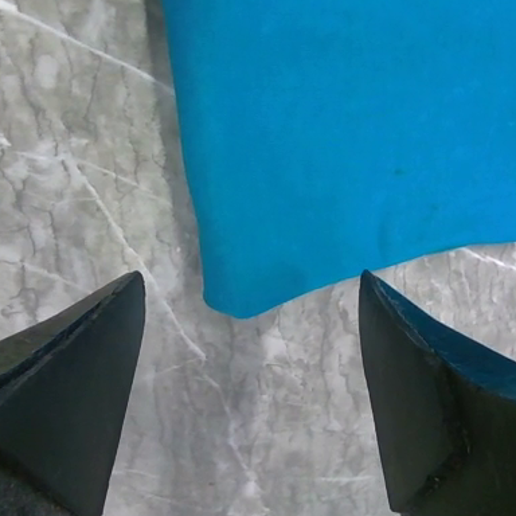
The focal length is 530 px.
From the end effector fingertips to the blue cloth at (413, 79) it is 10.8 cm.
